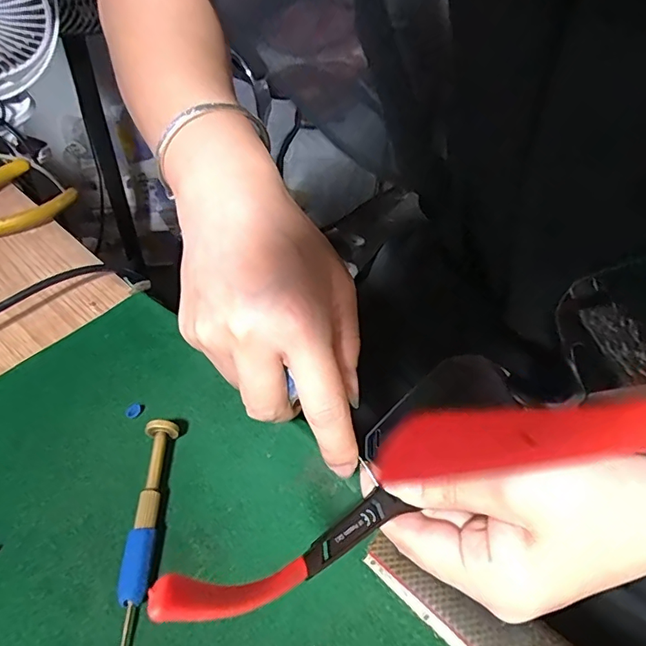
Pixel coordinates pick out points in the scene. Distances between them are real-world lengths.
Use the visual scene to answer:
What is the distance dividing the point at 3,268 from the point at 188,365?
15.6cm

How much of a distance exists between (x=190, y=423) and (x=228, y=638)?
3.88 inches

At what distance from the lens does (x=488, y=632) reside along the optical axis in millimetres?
190

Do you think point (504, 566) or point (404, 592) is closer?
point (504, 566)

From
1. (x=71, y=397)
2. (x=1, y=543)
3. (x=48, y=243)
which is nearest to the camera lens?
(x=1, y=543)

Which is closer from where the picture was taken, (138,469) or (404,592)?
(404,592)

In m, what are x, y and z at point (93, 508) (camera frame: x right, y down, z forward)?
(-0.106, 0.086, 0.210)

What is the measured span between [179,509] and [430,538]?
0.111 metres

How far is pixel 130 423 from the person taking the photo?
238mm

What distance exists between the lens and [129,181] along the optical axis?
1311 millimetres

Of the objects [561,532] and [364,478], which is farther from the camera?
[364,478]

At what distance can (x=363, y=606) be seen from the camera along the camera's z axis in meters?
0.195

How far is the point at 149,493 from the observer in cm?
20.7

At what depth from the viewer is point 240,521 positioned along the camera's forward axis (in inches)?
8.35

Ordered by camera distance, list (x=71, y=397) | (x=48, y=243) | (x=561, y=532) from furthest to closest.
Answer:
(x=48, y=243), (x=71, y=397), (x=561, y=532)

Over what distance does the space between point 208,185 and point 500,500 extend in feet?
0.568

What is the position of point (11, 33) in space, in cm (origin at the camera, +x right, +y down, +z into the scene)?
(-27.7, -25.6, 41.5)

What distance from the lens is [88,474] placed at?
22.0cm

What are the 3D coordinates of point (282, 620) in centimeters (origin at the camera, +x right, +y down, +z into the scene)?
(-1.7, 12.1, 18.9)

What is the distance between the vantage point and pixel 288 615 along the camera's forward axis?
0.626 feet

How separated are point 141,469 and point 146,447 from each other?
0.012m

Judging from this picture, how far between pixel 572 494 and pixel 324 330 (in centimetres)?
10.5

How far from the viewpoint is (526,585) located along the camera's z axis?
17.4cm
